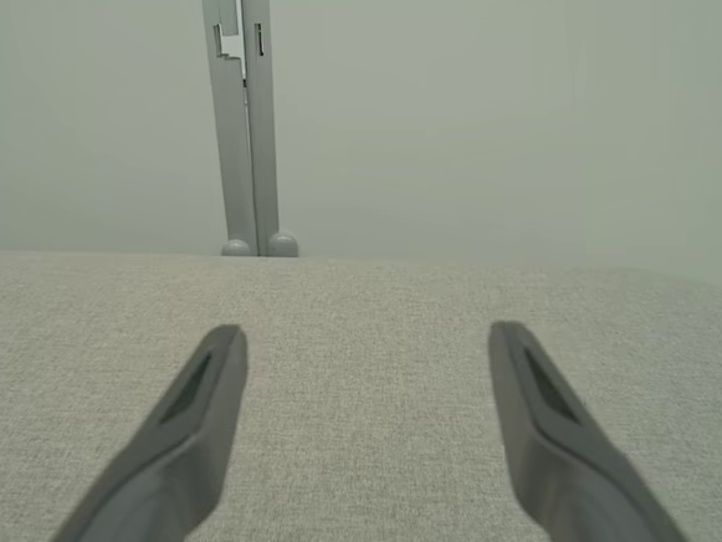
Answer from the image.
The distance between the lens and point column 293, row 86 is 0.73 m.
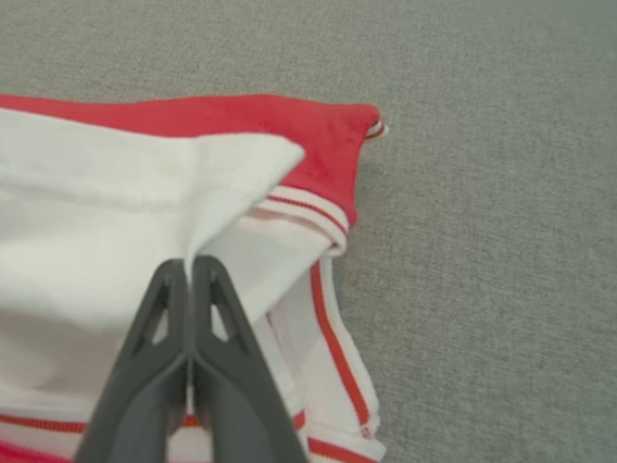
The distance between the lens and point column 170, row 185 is 0.11 m.
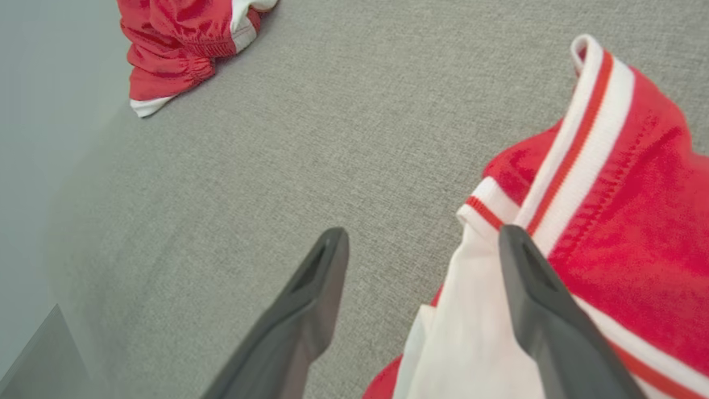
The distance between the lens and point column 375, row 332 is 0.17 m.
